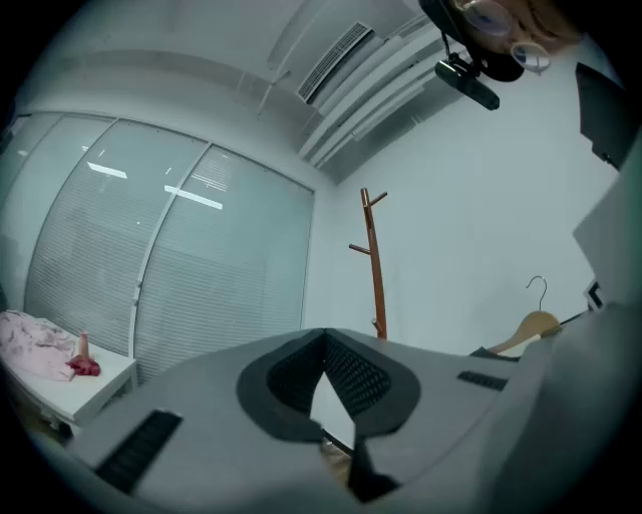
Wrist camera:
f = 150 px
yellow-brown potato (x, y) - not in the image
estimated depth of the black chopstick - no black chopstick visible
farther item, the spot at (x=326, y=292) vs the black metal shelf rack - no black metal shelf rack in this image
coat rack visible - yep
